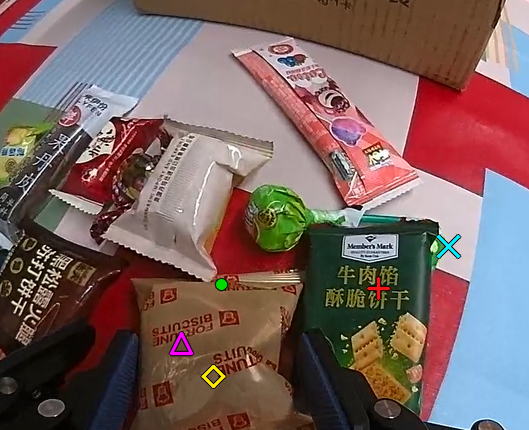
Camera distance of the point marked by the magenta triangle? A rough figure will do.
Close to 103 mm.

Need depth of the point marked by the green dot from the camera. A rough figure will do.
Depth: 121 mm.

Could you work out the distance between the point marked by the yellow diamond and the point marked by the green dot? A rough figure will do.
roughly 34 mm

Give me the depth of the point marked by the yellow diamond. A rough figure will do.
Around 96 mm.

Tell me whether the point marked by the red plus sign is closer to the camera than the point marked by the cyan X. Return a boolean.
true

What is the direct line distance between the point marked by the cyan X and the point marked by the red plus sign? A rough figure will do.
That's roughly 58 mm.

